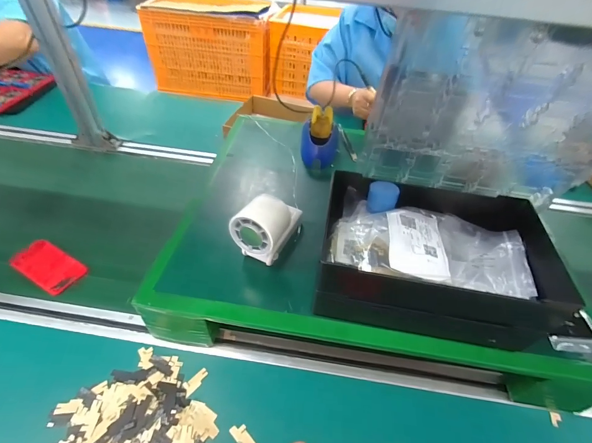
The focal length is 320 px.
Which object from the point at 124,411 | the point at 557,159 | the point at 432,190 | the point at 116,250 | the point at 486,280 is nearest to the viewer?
the point at 486,280

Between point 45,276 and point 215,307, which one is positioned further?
point 45,276

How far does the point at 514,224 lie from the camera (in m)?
0.405

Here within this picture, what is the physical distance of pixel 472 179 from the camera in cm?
40.5

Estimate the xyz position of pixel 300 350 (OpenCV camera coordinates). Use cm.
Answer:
(0.6, 19.0, 46.6)

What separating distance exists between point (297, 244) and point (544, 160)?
0.318m

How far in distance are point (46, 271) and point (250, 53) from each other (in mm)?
1480

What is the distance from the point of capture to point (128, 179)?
2.844 feet

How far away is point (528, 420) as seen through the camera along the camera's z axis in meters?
0.502

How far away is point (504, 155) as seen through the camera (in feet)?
1.199

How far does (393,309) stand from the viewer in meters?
0.375

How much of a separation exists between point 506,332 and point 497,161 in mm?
195

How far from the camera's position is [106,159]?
2.695 ft

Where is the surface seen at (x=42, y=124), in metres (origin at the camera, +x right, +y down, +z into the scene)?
(-0.737, -0.283, 0.925)

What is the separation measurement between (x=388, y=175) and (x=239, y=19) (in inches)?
58.16

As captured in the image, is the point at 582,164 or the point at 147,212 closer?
the point at 582,164

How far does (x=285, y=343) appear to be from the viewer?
473 millimetres

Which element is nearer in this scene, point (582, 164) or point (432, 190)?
point (582, 164)

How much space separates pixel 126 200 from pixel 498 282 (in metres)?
0.887

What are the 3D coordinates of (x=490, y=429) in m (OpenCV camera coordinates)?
(0.334, 0.357, 0.544)

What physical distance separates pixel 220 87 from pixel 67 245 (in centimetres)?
129.3

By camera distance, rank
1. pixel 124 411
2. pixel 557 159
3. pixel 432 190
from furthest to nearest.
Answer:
pixel 432 190 > pixel 124 411 > pixel 557 159

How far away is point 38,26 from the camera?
595mm
